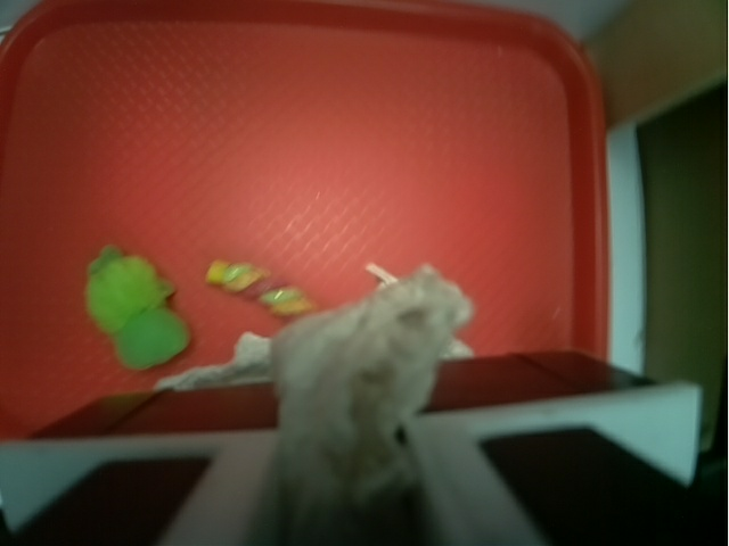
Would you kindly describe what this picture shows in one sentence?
A gripper holds a crumpled, whitish piece of material above a red tray, where a fuzzy green object and a colourful twisted item are also lying.
What's the camera's distance to the surface at 678,201, in m? Format: JSON
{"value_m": 0.232}
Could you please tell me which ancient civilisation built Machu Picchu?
The Inca civilisation
Estimate depth: the tray located at 342,137. Answer in m. Format: JSON
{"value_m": 0.237}
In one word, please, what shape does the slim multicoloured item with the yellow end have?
Twisted
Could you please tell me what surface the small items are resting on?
They are resting on a red plastic tray with a textured surface.
How far back from the lens is the surface at 654,39, in m? Format: JSON
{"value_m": 0.194}
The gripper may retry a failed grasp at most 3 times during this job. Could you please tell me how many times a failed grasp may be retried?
A failed grasp may be retried at most 3 times.
